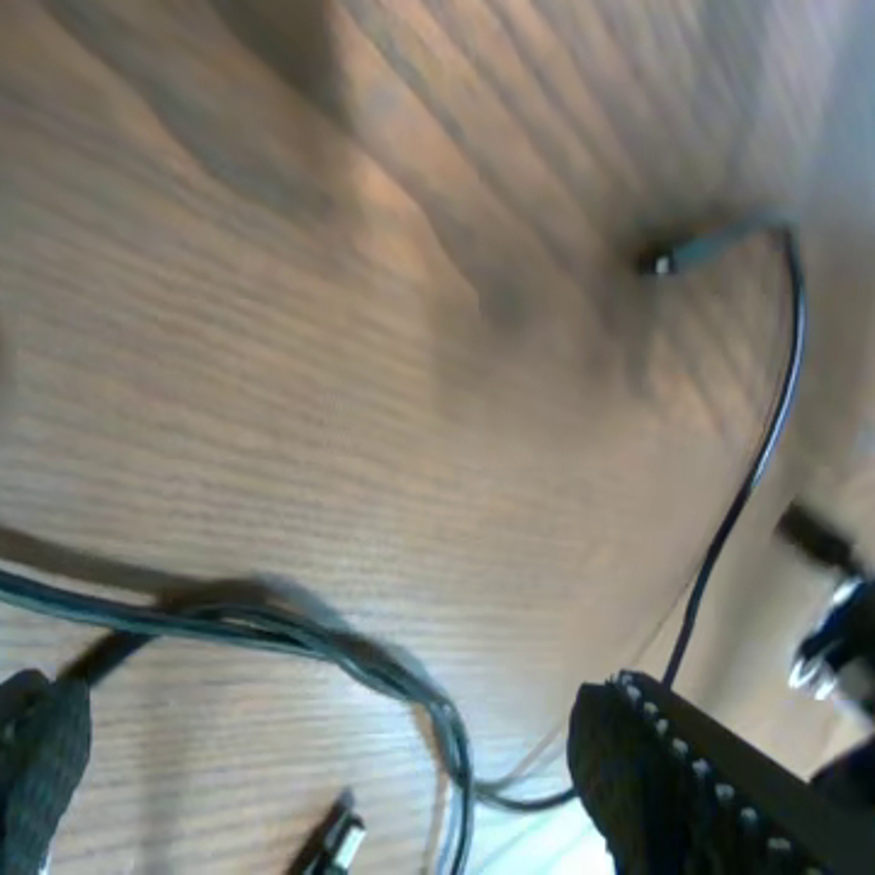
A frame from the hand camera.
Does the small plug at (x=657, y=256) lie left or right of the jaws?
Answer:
Right.
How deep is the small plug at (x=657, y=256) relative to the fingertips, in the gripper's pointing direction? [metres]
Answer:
~0.163 m.
